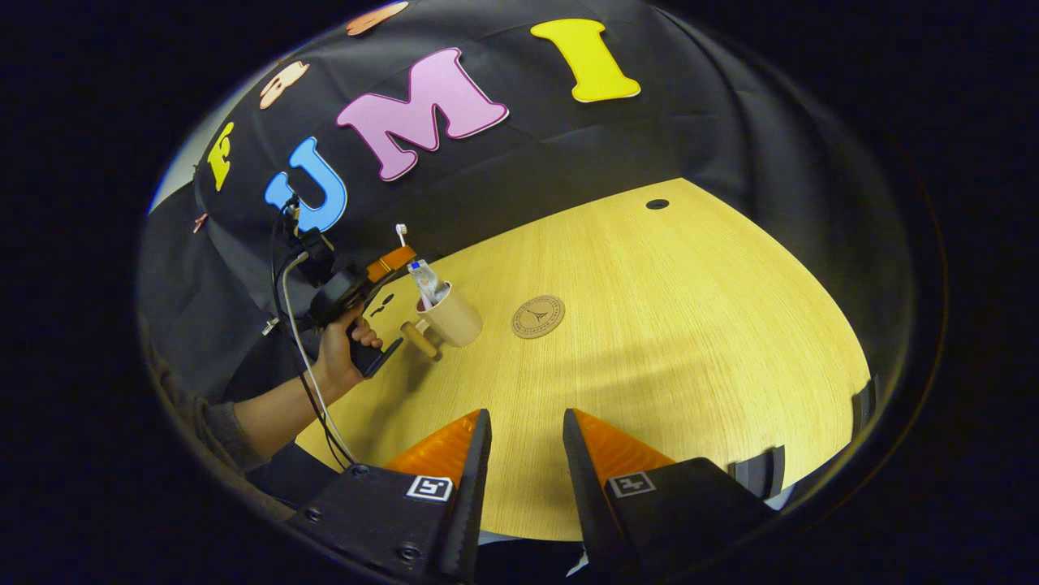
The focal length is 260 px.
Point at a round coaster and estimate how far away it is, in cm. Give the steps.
Position in the image: (537, 317)
Endpoints: (512, 329), (563, 304)
Size in pixels = √((563 - 512)² + (329 - 304)²) = 57 px
Physical size ≈ 9.0 cm
Distance = focal length × physical size / size in pixels = 260 × 9.0 / 57 = 41.1 cm
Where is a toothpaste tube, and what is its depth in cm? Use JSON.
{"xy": [424, 278], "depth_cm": 36.5}
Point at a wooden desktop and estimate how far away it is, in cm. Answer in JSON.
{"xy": [690, 325], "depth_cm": 25.3}
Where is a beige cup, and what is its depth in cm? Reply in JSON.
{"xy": [450, 315], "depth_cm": 39.3}
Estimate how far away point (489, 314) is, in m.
0.460
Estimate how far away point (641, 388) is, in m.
0.231
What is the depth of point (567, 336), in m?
0.336
